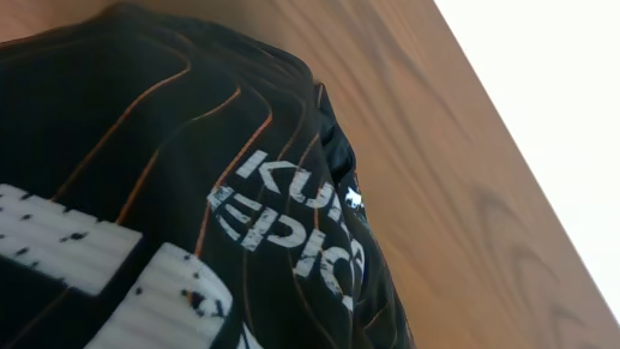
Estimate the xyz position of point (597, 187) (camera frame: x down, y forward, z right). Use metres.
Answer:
(0.014, 0.418, 0.315)

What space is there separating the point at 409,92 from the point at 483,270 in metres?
0.187

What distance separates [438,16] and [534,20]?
8.1cm

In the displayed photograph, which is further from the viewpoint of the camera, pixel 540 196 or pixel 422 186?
pixel 540 196

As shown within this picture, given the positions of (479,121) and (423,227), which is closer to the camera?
(423,227)

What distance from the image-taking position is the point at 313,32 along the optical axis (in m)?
0.274

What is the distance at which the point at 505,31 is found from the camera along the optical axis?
1.157 feet

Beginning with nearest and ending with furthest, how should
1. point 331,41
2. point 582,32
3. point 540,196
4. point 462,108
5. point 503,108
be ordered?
point 331,41
point 582,32
point 462,108
point 503,108
point 540,196

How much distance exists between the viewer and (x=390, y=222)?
0.987 feet

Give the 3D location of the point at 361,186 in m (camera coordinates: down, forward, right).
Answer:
(0.009, 0.287, 0.038)

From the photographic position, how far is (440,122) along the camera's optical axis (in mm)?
352

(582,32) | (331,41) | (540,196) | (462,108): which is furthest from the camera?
(540,196)

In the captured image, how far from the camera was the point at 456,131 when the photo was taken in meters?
0.365

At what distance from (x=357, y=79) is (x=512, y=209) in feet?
0.798

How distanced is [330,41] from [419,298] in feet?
0.695

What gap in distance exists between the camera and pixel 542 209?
17.95 inches

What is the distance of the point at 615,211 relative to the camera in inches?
16.82

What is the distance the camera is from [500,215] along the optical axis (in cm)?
39.8

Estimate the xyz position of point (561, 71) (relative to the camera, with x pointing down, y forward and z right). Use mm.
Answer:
(-93, 350, 228)

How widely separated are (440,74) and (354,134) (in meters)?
0.130

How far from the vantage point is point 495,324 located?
14.76 inches

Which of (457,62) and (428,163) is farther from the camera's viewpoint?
(457,62)

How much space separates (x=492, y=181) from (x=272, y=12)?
0.276 m
